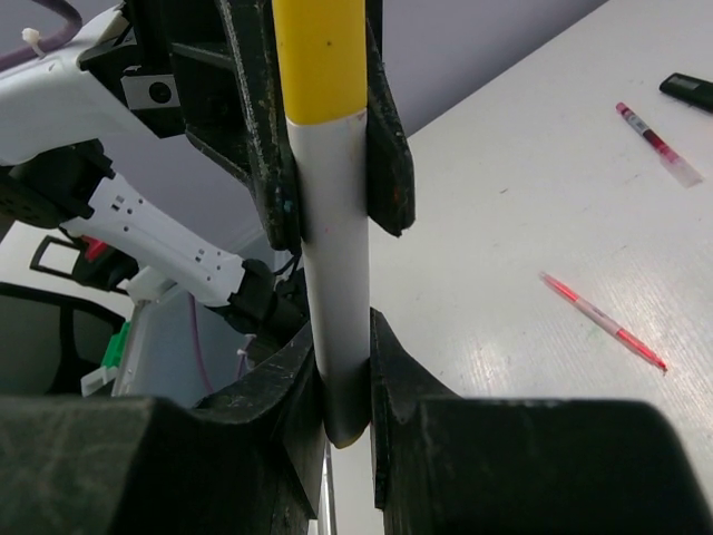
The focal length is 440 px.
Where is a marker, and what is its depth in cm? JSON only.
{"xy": [583, 305], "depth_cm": 42.0}
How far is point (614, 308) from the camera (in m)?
0.407
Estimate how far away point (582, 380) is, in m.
0.393
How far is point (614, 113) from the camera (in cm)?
50.7
